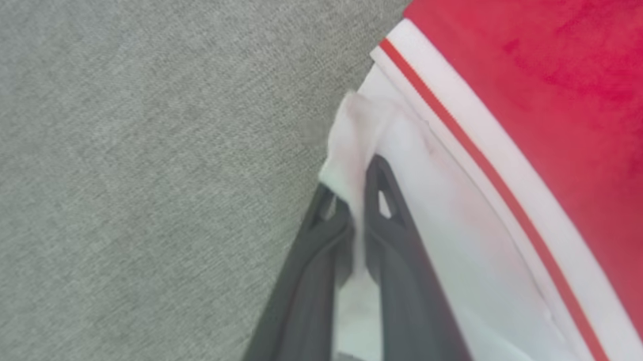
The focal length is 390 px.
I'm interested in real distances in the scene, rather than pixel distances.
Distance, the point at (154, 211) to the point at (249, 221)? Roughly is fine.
36 millimeters or so.
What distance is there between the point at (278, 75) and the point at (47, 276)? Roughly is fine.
Somewhere around 118 millimeters.
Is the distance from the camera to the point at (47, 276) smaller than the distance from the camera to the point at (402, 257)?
No.
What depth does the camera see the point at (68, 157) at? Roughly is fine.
161 millimeters, roughly.
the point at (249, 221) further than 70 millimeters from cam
Yes.
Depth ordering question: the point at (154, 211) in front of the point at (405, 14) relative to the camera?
No.
